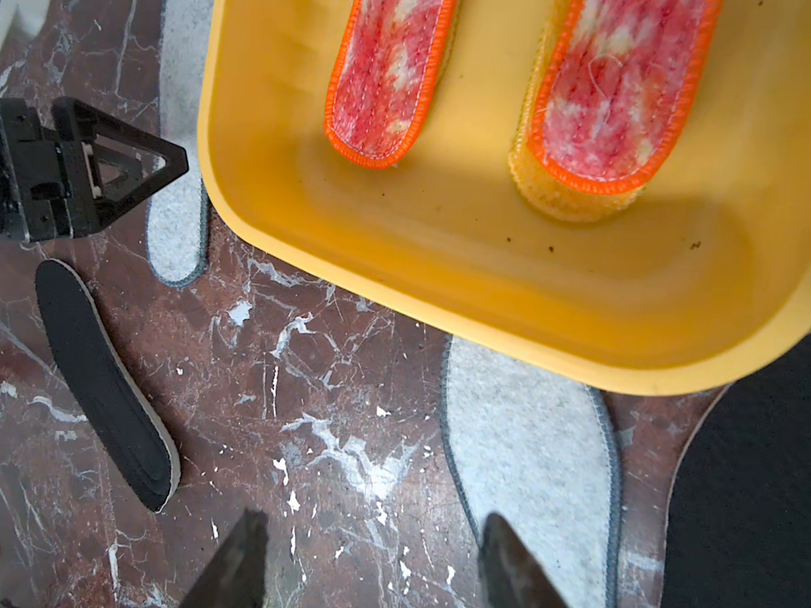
Gripper needs to go left or right to reach the yellow storage box located at (508, 345)? -> right
What distance along the pointing axis separates the jaws from the yellow-orange insole located at (572, 203)? -> 0.136 m
The gripper needs to line up with the yellow-orange insole located at (572, 203); what side-to-side move does that take? -> right by 0.090 m
